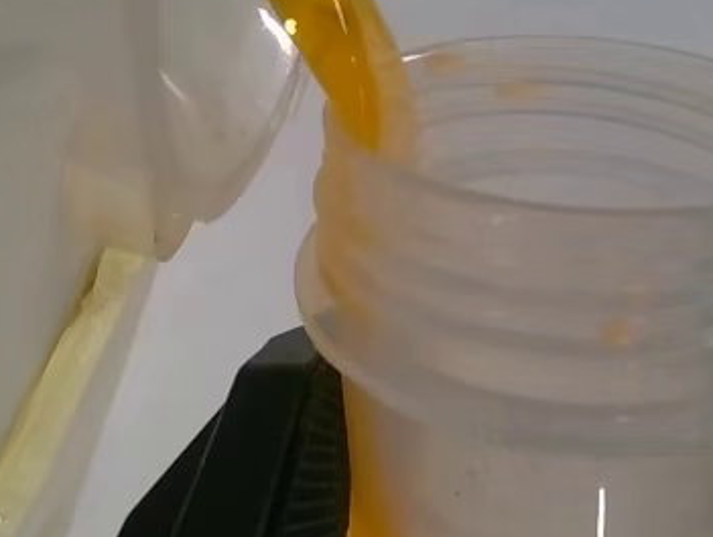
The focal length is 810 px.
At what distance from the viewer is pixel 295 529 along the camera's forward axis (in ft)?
0.215

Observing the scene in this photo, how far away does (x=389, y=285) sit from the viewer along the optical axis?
7.5 cm

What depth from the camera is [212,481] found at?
0.221ft

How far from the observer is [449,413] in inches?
2.77

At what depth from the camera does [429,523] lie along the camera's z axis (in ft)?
0.265
